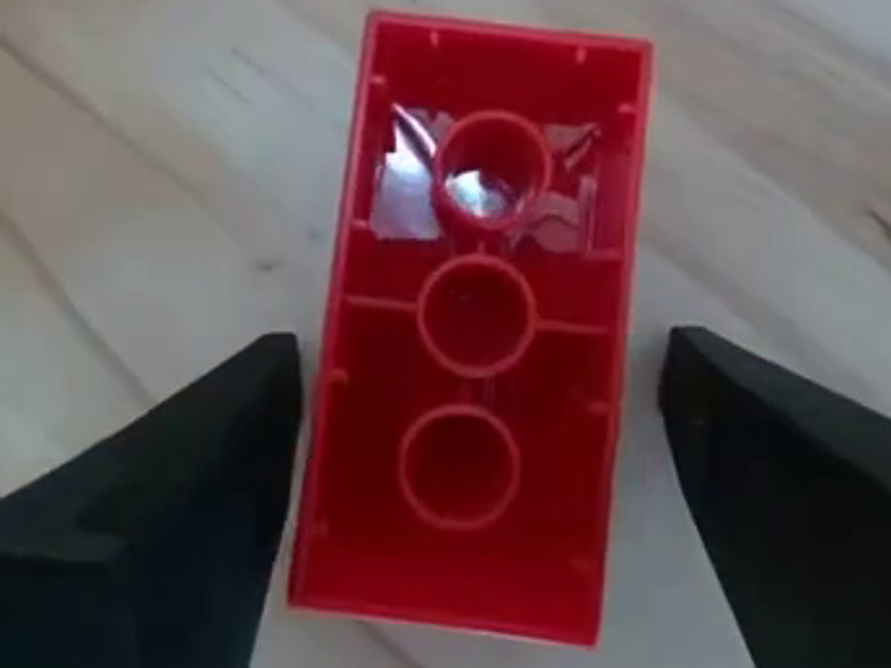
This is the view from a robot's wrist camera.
What's the move from fingertips to the red studded plastic brick at pixel 475,340, per gripper axis? Measure in cm.
Left: 0.3 cm, up: 1.1 cm, back: 1.2 cm.
